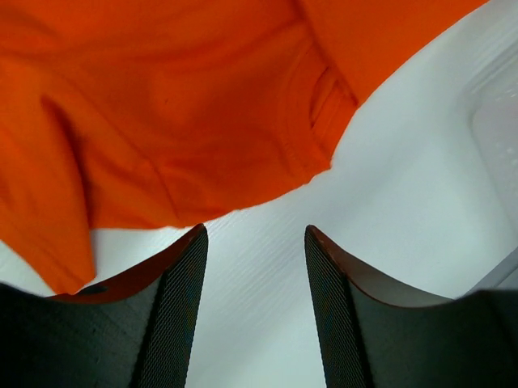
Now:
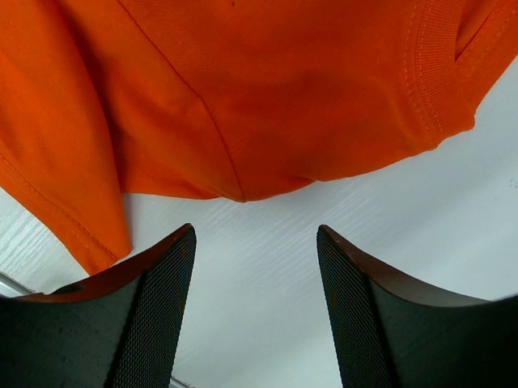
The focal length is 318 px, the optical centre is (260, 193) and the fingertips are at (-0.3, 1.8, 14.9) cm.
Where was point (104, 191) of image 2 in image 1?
[76, 230]
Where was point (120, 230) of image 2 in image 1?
[86, 259]
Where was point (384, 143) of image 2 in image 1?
[273, 181]
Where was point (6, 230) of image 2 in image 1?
out of view
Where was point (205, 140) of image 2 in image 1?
[152, 186]
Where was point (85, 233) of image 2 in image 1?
[58, 264]
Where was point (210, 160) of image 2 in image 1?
[155, 200]
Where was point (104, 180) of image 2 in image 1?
[77, 221]
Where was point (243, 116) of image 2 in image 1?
[177, 169]
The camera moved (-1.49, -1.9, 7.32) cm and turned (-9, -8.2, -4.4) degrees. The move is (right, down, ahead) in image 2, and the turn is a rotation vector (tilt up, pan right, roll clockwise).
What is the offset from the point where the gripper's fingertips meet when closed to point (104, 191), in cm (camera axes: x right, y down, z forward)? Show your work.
Match in image 1: (76, 230)
Lens distortion: small
With the camera's turn undone = (76, 230) rotated by (9, 8.2, 4.4) degrees = (133, 167)
Shift in x = 133 - 104 = 29 px
Pixels from centre = 133 - 260 = -127 px
Depth = (focal length * move right - pixels from centre * move ahead) / shift = (318 * (-1.49) - (-127) * 7.32) / 29 = (-473.82 - (-929.64)) / 29 = 455.82 / 29 = 15.7 cm
Right of the camera = (x - centre x) * depth / focal length = (104 - 260) * 15.7 / 318 = -7.7 cm
Down from the camera = (y - centre y) * depth / focal length = (191 - 193) * 15.7 / 318 = -0.1 cm
From the fingertips = (right, down, depth) - fingertips = (-7.7, -0.1, 15.7) - (-0.3, 1.8, 14.9) = (-7.4, -1.9, 0.8) cm
Between the fingers? no
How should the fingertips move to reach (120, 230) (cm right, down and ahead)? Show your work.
Match in image 1: (86, 259)
Lens distortion: small
With the camera's turn undone = (86, 259) rotated by (9, 8.2, 4.4) degrees = (141, 195)
Shift in y = 195 - 230 = -35 px
Pixels from centre = 195 - 193 = 2 px
Depth = (focal length * move down - pixels from centre * move ahead) / shift = (318 * (-1.9) - 2 * 7.32) / (-35) = (-604.2 - 14.64) / (-35) = -618.84 / (-35) = 17.7 cm
Right of the camera = (x - centre x) * depth / focal length = (120 - 260) * 17.7 / 318 = -7.8 cm
Down from the camera = (y - centre y) * depth / focal length = (230 - 193) * 17.7 / 318 = 2.1 cm
From the fingertips = (right, down, depth) - fingertips = (-7.8, 2.1, 17.7) - (-0.3, 1.8, 14.9) = (-7.5, 0.3, 2.8) cm
Between the fingers? no
